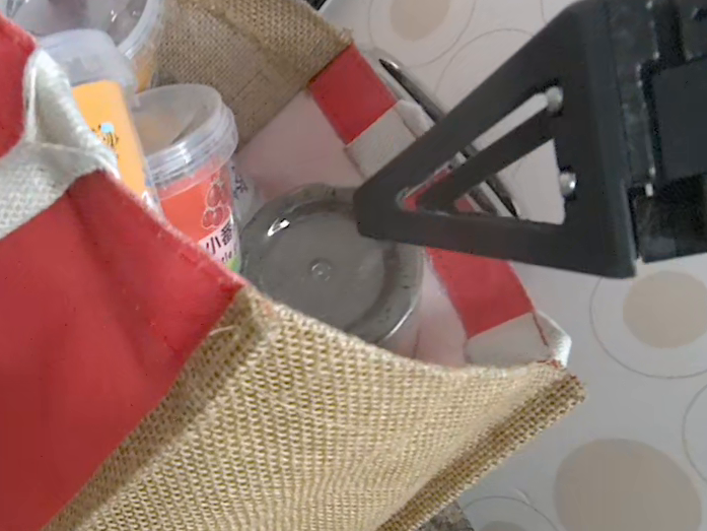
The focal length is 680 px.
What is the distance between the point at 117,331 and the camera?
0.16m

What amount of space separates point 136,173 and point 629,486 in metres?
0.59

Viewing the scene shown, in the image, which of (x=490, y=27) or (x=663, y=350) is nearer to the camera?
(x=663, y=350)

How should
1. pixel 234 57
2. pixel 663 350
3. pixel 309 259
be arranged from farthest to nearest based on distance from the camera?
pixel 663 350 > pixel 234 57 > pixel 309 259

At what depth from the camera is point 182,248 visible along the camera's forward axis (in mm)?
143

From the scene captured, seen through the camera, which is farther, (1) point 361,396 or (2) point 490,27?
(2) point 490,27

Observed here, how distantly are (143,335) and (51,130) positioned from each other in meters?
0.05

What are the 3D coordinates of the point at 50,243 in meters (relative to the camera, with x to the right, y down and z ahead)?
(-0.079, -0.007, 0.170)

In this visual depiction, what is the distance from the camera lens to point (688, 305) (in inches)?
25.80

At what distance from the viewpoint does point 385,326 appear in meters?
0.29

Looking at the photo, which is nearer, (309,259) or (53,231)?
(53,231)

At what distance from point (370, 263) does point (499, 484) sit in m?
0.48

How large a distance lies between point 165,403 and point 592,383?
0.59 m

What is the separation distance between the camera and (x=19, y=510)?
0.19 metres

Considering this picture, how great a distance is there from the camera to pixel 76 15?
10.46 inches

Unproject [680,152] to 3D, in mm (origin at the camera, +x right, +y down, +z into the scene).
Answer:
(79, -25, 218)

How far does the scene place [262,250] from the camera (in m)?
0.31

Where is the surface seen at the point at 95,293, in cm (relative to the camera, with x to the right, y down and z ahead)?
(-6.4, 0.6, 16.4)

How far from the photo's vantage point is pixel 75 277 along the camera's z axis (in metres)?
0.17

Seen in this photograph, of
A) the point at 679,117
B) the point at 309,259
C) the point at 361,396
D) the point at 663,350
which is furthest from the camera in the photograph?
the point at 663,350

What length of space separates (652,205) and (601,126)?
0.112 ft

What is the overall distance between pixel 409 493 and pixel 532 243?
104 millimetres

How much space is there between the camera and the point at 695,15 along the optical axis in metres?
0.22
